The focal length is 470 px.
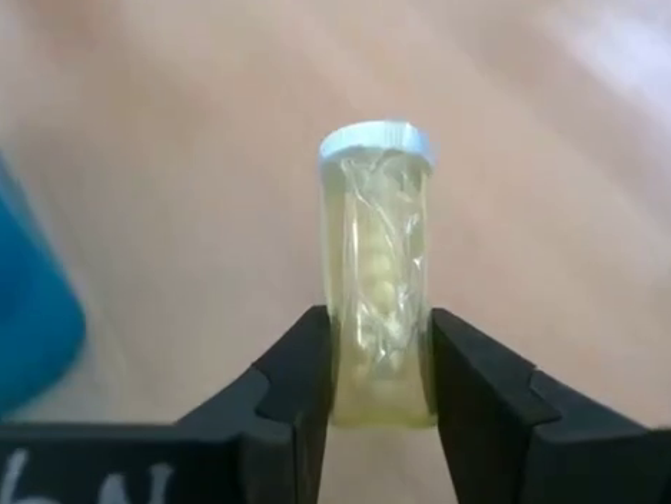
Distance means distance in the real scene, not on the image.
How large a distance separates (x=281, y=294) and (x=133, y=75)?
12.8 centimetres

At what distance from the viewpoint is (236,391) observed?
67 millimetres

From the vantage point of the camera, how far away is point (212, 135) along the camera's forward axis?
191 millimetres

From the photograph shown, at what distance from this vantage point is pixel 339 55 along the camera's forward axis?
0.221 meters

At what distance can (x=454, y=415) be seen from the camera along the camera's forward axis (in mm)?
82

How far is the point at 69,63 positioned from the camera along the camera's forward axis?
0.681ft

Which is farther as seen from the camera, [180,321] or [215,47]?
[215,47]

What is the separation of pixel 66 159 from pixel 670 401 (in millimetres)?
231

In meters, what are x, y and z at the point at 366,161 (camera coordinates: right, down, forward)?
(0.007, -0.020, 0.102)

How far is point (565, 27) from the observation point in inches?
9.61

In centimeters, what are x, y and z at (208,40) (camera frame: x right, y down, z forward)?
(-6.1, -10.1, 22.1)

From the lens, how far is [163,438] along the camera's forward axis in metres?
0.035

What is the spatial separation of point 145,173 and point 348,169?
4.30 inches

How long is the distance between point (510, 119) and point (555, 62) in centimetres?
5.3

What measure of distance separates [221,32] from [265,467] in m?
0.224

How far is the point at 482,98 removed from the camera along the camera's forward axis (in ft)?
0.696

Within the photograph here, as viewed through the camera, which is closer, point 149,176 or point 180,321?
point 180,321

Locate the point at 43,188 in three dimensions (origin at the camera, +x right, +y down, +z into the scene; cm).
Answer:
(-11.0, -2.4, 17.3)

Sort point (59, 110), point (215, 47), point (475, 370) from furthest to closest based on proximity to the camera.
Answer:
point (215, 47) > point (59, 110) > point (475, 370)

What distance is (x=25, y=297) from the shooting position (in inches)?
4.33

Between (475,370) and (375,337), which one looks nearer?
(475,370)

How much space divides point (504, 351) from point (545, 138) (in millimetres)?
152

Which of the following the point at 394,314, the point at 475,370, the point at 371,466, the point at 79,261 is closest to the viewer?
the point at 475,370
